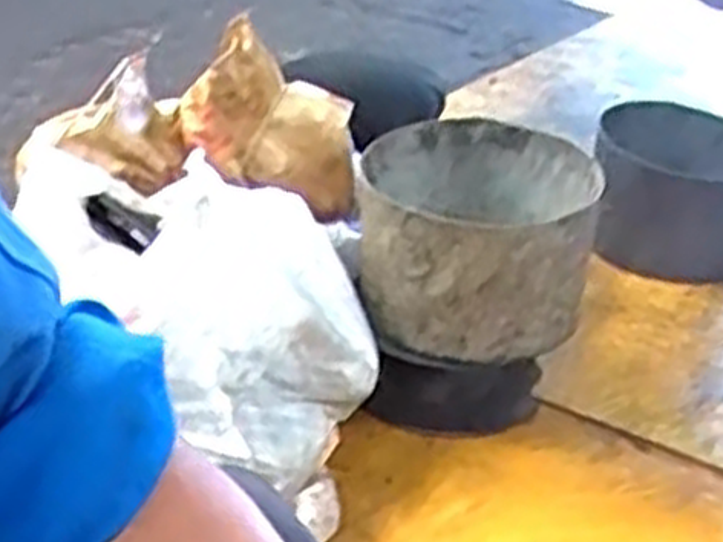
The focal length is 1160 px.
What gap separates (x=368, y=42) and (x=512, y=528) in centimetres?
147.9

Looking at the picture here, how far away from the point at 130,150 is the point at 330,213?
25.4 centimetres

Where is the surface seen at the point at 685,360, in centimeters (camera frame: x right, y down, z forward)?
(44.4, 12.3, 158.5)

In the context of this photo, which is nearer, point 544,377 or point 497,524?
point 497,524

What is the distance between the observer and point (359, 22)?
2.609 metres

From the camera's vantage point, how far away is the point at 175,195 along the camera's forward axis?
4.183 feet

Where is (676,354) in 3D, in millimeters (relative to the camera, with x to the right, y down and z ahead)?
(437, 116, 1604)

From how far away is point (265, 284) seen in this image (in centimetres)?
125.0

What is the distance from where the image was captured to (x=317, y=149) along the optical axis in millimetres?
1432

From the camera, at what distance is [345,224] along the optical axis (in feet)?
4.695

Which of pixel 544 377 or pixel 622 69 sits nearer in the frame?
pixel 544 377

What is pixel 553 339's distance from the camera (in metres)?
1.351

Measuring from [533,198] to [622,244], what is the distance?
43.6cm

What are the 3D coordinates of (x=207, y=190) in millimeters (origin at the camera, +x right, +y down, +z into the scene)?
(-156, -82, 1186)

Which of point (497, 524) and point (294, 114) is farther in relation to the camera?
point (294, 114)

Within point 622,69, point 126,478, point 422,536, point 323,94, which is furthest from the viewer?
point 622,69

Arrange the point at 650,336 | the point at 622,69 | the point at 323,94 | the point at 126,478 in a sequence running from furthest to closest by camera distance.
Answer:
the point at 622,69 → the point at 650,336 → the point at 323,94 → the point at 126,478

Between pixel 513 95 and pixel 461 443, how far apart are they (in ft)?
3.897

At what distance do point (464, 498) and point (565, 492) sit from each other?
114mm

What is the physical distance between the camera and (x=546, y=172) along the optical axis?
1.416 m

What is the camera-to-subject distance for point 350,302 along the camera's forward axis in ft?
4.320

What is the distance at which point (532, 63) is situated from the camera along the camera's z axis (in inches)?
96.32

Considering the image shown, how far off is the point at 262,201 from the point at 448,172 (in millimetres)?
273
